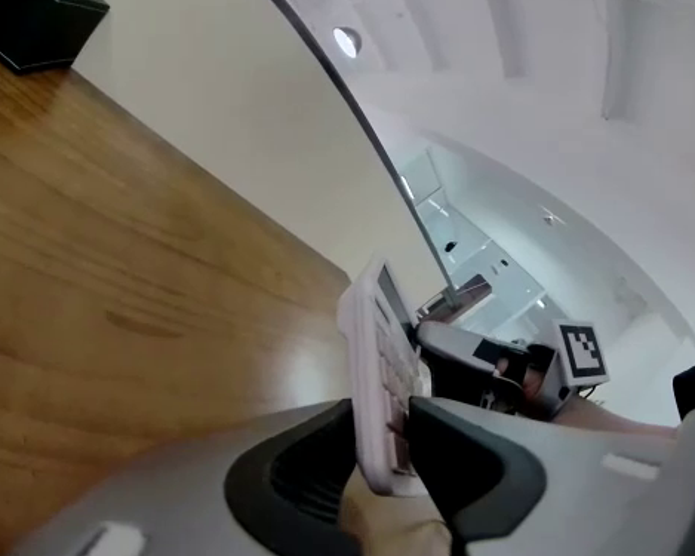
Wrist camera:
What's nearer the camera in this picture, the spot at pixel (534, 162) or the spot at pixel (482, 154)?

spot at pixel (534, 162)

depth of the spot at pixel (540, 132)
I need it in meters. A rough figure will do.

1.5

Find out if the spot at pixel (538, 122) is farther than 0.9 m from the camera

Yep

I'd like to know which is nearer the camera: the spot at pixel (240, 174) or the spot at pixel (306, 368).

spot at pixel (306, 368)

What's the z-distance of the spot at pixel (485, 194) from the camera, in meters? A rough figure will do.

3.2

